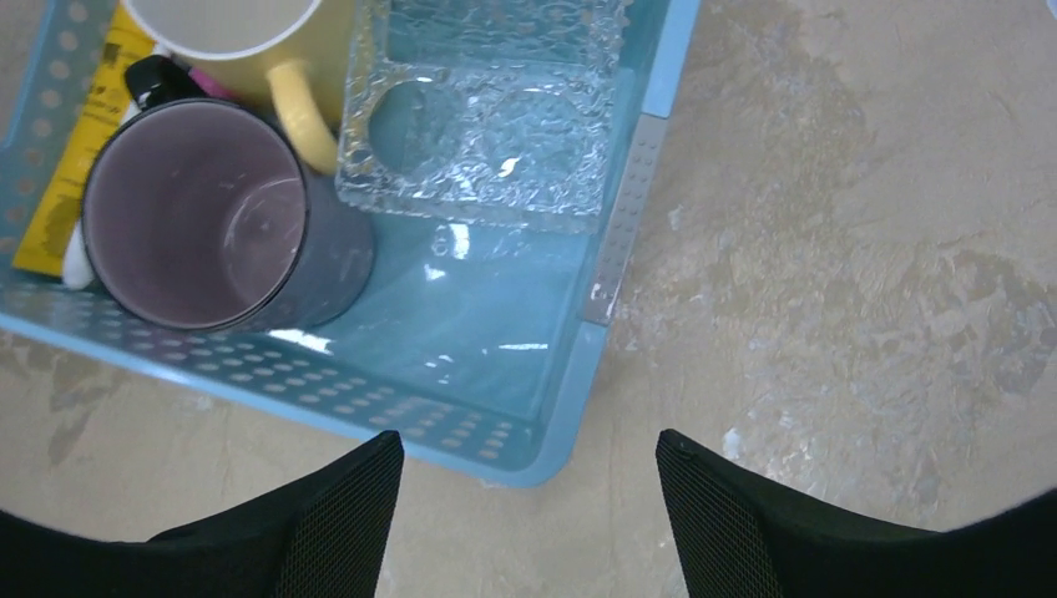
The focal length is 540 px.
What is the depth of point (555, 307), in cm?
28.1
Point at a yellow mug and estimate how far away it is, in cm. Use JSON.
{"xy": [266, 44], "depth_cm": 18.4}
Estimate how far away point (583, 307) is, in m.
0.199
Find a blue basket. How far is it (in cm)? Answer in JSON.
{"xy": [390, 370], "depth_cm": 28.4}
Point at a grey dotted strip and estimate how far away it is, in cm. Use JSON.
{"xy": [622, 229], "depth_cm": 19.6}
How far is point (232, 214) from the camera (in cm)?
27.1
